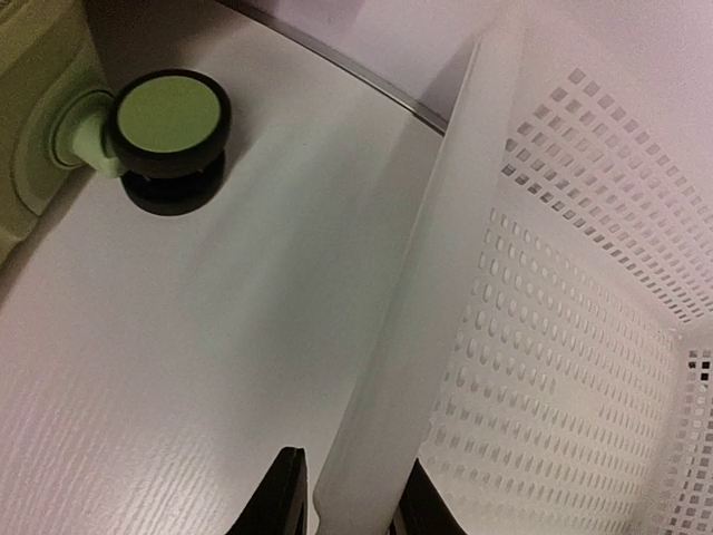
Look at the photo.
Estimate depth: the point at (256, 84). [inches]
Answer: about 8.3 in
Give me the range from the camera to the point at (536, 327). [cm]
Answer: about 22.0 cm
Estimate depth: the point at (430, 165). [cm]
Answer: about 22.9 cm
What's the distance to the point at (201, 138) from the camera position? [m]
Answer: about 0.143 m
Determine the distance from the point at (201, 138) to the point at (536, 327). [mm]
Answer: about 214 mm
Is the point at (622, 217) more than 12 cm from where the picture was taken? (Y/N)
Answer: Y
